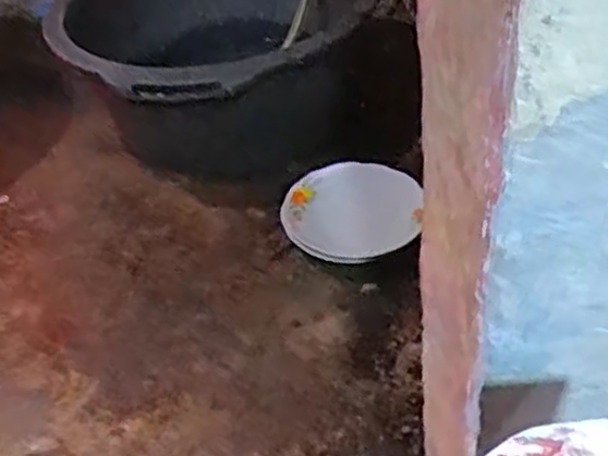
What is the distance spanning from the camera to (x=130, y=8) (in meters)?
1.205

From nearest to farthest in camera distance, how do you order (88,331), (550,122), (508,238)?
(550,122)
(508,238)
(88,331)

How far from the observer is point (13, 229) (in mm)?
1337

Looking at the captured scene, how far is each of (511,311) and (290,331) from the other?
0.706 metres

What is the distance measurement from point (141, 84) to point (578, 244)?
0.978 metres

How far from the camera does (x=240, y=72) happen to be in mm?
1256

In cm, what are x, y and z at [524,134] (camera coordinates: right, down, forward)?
(8.7, -3.7, 31.4)

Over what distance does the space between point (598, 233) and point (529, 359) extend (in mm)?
92

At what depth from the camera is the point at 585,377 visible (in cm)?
43.1

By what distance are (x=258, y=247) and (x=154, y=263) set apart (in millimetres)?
161

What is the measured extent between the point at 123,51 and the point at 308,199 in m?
0.354

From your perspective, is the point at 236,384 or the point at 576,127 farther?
the point at 236,384

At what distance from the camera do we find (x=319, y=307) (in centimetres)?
111.5

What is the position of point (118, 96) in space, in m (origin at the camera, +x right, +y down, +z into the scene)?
(-0.277, -0.198, 1.226)

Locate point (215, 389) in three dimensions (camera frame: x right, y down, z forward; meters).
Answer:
(-0.110, 0.200, 1.018)

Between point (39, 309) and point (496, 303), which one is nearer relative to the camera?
point (496, 303)

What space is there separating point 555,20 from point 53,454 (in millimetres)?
811

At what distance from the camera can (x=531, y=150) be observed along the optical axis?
1.049ft

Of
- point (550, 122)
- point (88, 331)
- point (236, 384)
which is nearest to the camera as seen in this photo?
point (550, 122)

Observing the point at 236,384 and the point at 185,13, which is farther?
the point at 185,13

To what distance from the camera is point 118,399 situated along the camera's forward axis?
1.007 meters

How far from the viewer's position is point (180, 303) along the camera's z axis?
3.845 ft

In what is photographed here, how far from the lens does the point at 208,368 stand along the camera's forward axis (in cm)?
104.6
